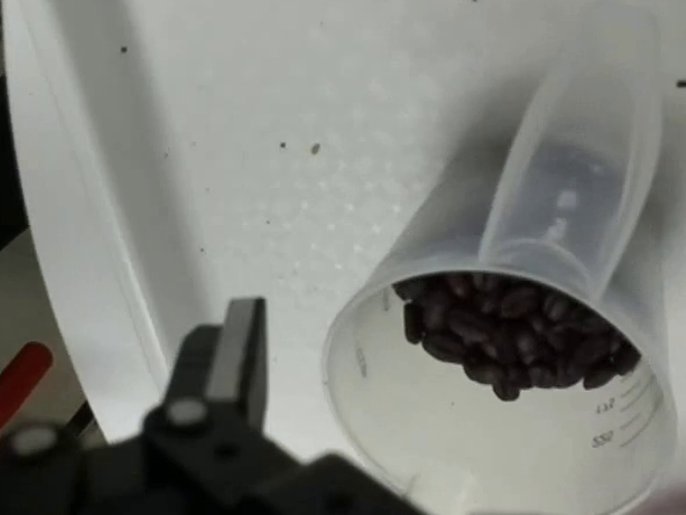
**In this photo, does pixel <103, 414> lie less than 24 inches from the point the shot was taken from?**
yes

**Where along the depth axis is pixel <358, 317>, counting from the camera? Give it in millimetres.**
Its depth is about 221 millimetres.

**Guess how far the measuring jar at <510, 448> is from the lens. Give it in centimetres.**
About 23.8 centimetres.

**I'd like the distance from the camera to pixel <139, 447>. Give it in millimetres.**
About 114 millimetres from the camera.

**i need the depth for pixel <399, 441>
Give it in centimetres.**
I'd estimate 23.4 centimetres.

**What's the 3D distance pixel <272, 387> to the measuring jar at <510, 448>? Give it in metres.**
Estimated: 0.139 metres.

